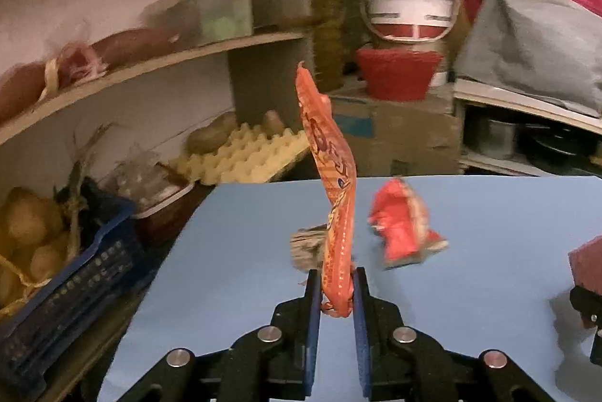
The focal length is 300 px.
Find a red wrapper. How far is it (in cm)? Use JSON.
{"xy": [400, 227], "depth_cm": 28.9}
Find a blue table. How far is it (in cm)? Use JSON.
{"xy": [479, 246], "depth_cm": 30.1}
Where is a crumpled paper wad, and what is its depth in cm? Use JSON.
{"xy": [303, 246], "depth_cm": 27.6}
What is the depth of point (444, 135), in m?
0.617
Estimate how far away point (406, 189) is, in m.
0.284
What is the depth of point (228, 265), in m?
0.305
